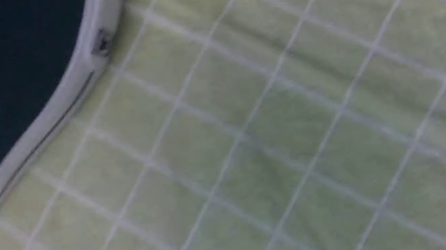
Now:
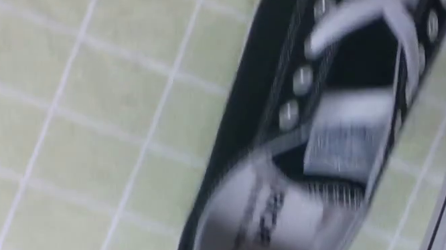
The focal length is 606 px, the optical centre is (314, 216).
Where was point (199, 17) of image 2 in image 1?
out of view
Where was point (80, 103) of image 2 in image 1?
out of view
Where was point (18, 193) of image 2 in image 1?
out of view
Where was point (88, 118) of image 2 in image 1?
out of view
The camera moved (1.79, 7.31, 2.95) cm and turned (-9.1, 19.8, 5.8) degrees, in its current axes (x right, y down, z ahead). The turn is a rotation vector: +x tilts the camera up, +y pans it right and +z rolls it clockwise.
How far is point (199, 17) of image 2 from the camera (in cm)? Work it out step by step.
In image 1: out of view, so can't triangulate
Depth by eye ≈ 31.1 cm
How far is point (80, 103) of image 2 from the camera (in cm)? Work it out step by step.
In image 1: out of view, so can't triangulate
Depth by eye ≈ 30.8 cm
